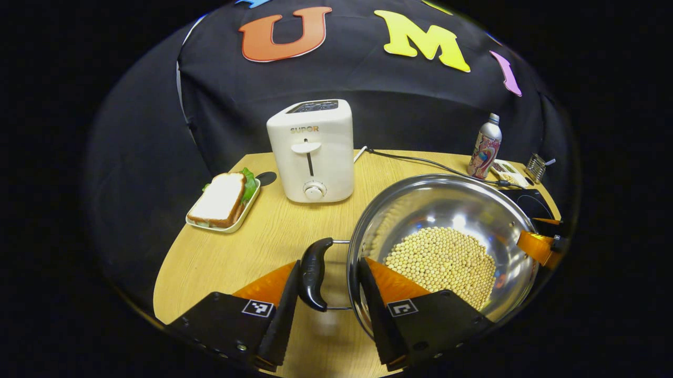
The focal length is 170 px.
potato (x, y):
Not in the image
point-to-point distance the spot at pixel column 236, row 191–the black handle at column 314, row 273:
8.9 inches
